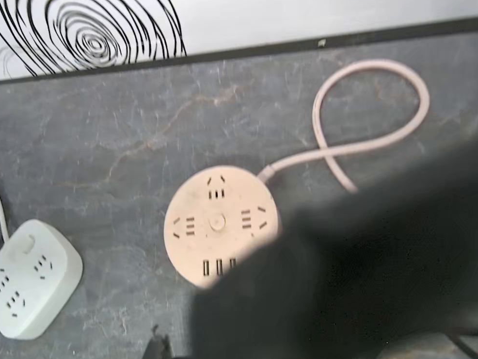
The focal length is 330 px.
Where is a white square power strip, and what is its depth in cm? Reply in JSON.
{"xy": [31, 277], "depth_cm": 34.2}
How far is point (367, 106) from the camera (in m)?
0.33
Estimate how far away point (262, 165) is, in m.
0.34
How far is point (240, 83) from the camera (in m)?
0.40
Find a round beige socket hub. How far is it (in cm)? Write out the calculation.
Position in the image: (221, 214)
Endpoints: (168, 254), (263, 184)
Size in the image = sqrt((263 - 168)^2 + (254 - 184)^2) = 118 px
Actual size ≈ 10.7 cm
Depth = focal length * actual size / size in the image = 330 * 10.7 / 118 = 29.9 cm
